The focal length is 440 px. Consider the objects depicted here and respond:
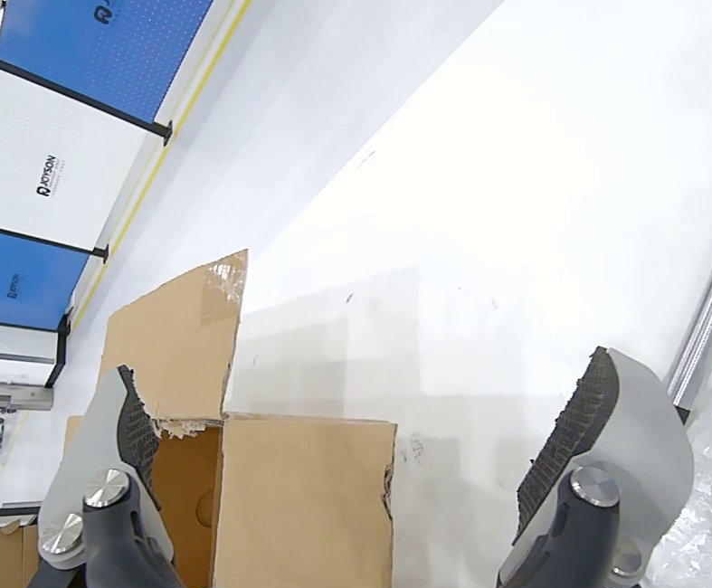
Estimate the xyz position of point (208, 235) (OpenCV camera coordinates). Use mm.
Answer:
(-772, -286, 2236)

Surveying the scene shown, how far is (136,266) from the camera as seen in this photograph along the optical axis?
304.2 cm

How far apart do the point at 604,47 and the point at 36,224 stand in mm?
3999

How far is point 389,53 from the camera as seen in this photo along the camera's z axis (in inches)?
58.64

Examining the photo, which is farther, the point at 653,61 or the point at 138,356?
the point at 138,356

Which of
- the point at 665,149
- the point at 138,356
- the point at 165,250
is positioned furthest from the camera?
the point at 165,250

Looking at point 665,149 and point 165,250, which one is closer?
point 665,149

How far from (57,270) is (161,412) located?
4165mm

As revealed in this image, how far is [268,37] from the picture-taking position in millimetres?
2185

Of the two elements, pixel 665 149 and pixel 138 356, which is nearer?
pixel 665 149

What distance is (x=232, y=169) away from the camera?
7.133 feet

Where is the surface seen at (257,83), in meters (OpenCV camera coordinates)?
(-0.491, -1.000, 2.160)

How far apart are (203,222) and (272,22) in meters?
1.029

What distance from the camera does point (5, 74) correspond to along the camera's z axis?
8.096 ft

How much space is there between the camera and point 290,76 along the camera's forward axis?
76.42 inches

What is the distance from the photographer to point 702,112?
0.836 ft

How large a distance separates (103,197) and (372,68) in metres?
2.600

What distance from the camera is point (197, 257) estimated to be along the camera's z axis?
90.07 inches

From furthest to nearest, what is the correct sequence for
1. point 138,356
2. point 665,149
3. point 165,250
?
point 165,250, point 138,356, point 665,149

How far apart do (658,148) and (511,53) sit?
0.509 feet

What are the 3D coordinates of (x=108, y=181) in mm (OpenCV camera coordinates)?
(-1815, -804, 3174)

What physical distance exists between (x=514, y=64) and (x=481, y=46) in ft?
0.147

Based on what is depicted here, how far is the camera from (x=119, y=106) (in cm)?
279.1
